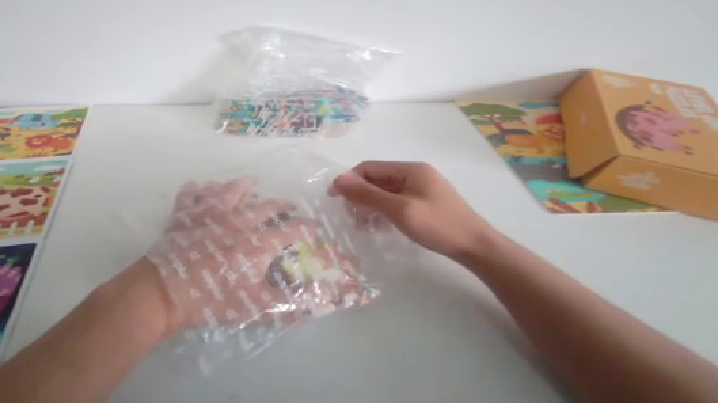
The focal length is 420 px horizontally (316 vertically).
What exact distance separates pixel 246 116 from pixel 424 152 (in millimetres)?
201

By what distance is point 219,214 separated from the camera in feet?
0.98

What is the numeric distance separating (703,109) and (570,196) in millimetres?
207

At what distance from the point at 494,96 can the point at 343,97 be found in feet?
0.72

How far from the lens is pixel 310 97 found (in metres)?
0.48

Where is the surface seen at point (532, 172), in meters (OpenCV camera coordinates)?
(0.174, -0.046, 0.491)

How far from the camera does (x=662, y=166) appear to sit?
0.43 metres

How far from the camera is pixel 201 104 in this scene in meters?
0.48

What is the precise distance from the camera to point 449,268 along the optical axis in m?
0.36

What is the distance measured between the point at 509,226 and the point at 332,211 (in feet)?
0.59

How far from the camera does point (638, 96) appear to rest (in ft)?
1.70

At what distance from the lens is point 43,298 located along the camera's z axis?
0.30m

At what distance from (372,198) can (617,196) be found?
0.907 feet

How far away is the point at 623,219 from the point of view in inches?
18.31

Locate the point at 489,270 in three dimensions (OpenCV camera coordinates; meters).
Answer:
(0.077, 0.051, 0.318)

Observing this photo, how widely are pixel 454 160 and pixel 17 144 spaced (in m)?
0.47

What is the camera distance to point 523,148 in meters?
0.52

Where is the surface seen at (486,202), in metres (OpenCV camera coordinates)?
(0.115, -0.004, 0.450)
